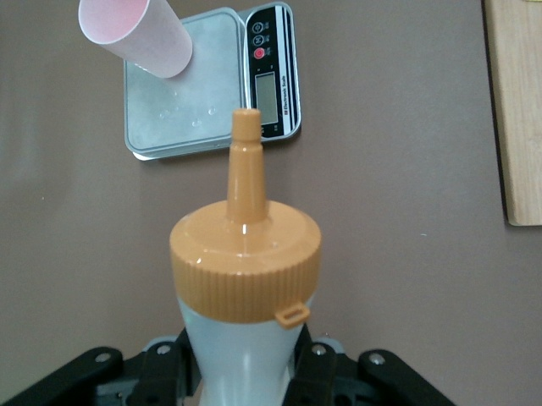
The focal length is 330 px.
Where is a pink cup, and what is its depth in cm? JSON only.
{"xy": [141, 31], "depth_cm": 27.2}
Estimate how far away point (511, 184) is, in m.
0.274
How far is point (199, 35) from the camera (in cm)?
34.8
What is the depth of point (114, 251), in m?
0.408
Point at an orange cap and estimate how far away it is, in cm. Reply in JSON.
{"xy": [246, 251], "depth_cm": 9.3}
